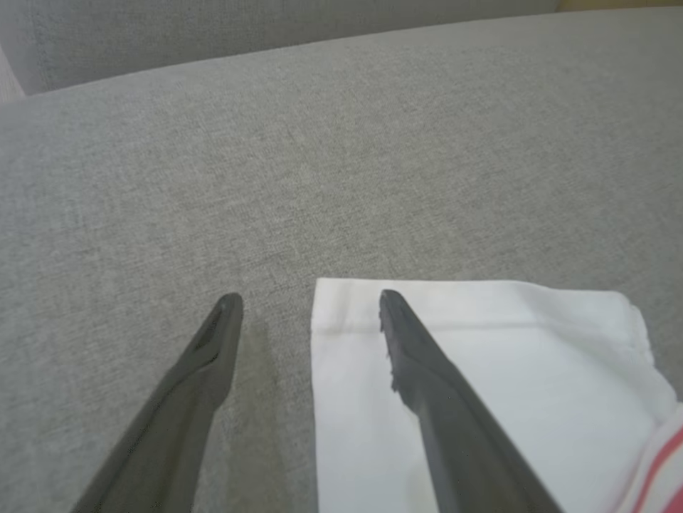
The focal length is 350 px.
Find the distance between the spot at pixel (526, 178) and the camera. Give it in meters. 0.159
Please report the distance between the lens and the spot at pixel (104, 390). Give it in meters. 0.096
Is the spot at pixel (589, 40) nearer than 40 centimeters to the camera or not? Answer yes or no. Yes.
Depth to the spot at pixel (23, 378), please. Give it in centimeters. 9.2
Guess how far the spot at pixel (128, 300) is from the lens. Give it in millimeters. 106
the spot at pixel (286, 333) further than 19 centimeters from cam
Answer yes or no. No.
